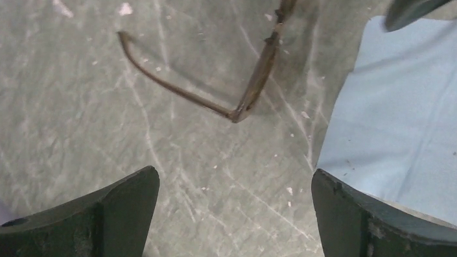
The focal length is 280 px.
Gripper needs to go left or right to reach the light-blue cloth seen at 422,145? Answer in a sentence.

In the photo, the light-blue cloth seen at 422,145 is found to the right of the gripper.

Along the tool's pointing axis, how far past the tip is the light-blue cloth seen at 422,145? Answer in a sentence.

Counting only the direction the gripper points, the light-blue cloth seen at 422,145 is ahead of the jaw tips by 0.047 m.

